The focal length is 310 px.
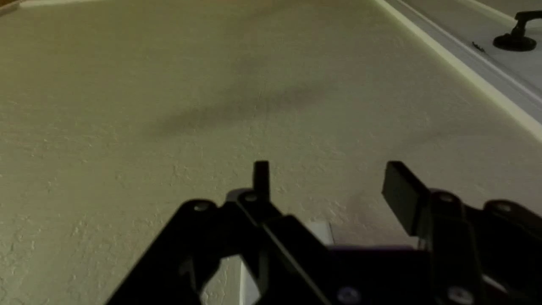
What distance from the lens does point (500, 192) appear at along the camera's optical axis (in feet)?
1.006

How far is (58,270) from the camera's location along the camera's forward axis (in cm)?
27.6

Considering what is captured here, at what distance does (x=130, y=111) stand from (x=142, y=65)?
0.571 feet

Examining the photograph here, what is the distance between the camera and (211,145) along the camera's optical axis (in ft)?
1.319

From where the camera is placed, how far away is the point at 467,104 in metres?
0.428

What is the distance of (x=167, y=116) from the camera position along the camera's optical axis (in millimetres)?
466

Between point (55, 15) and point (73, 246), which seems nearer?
point (73, 246)

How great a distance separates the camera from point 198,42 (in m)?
0.697

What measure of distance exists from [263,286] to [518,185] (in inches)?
12.74

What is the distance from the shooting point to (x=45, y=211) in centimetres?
33.4

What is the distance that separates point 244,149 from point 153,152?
0.120 m

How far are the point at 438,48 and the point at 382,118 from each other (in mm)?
251

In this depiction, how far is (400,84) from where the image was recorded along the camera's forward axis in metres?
0.484

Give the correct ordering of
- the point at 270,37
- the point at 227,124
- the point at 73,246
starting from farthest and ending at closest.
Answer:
the point at 270,37, the point at 227,124, the point at 73,246

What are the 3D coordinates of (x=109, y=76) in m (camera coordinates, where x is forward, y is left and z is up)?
(0.589, 0.309, 0.146)

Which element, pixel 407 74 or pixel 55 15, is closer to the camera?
pixel 407 74

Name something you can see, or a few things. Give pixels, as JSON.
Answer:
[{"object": "plate", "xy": [320, 231]}]

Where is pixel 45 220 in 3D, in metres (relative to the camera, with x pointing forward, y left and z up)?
(0.324, 0.237, -0.069)
